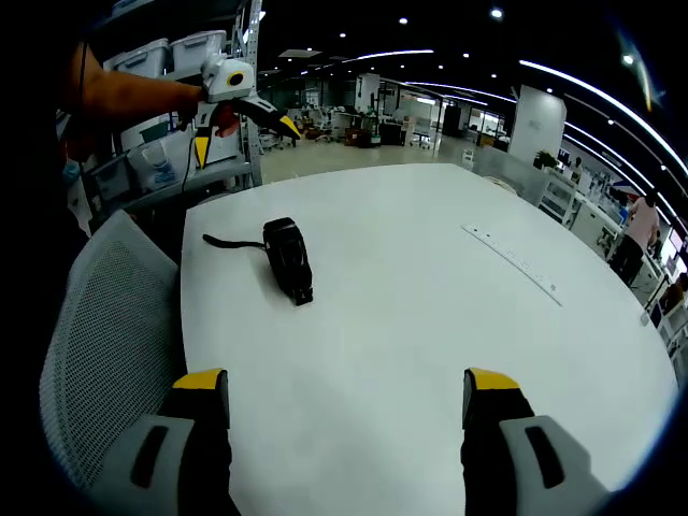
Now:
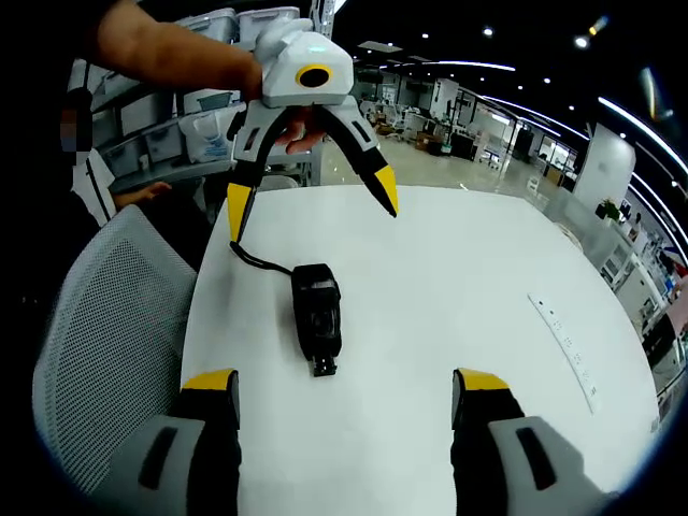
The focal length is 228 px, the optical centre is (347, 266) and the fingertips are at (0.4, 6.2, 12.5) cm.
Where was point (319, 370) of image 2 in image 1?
[299, 299]
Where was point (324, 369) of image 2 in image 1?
[303, 298]
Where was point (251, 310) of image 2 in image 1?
[232, 277]
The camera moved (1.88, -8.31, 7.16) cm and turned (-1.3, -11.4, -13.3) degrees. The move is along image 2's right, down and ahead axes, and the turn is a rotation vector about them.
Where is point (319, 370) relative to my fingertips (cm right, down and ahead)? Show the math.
Same point in image 1: (299, 299)
Lens distortion: too large to triangulate
Estimated depth ≈ 22.2 cm
Right of the camera ≈ -2.9 cm
Down from the camera ≈ 11.0 cm
From the fingertips = (right, down, depth) - fingertips = (-2.9, 11.0, 22.2) - (0.4, 6.2, 12.5) = (-3.3, 4.8, 9.7) cm
Between the fingers? no
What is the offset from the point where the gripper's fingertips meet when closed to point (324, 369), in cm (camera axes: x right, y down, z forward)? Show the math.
Same point in image 1: (303, 298)
Lens distortion: too large to triangulate
Estimated depth ≈ 22.2 cm
Right of the camera ≈ -2.4 cm
Down from the camera ≈ 10.9 cm
From the fingertips = (right, down, depth) - fingertips = (-2.4, 10.9, 22.2) - (0.4, 6.2, 12.5) = (-2.8, 4.7, 9.7) cm
Between the fingers? no
